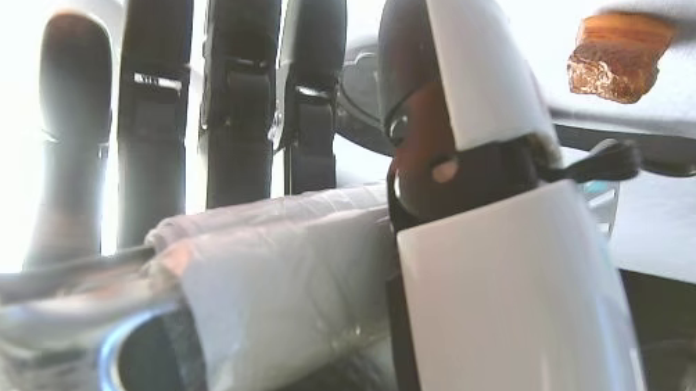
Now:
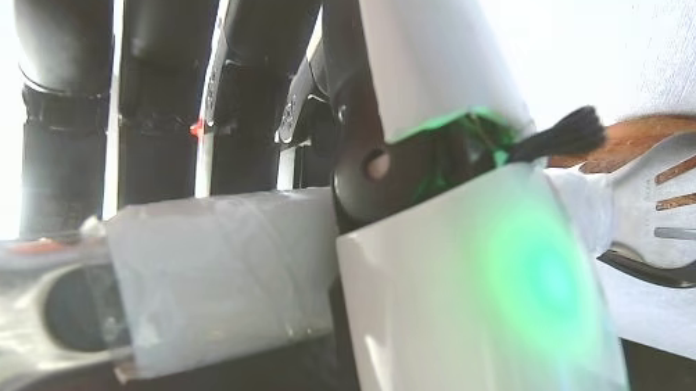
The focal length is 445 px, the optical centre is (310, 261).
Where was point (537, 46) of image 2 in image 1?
out of view
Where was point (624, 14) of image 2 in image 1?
out of view
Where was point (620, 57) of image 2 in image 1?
out of view
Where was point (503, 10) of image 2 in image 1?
out of view
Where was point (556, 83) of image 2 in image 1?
out of view
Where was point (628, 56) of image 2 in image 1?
out of view
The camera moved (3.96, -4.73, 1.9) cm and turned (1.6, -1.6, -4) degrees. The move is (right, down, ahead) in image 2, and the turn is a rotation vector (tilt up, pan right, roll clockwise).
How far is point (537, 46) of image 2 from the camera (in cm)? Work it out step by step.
Match in image 1: out of view, so can't triangulate
Depth ≈ 15.5 cm
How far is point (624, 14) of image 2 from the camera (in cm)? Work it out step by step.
Match in image 1: out of view, so can't triangulate
Depth ≈ 12.8 cm
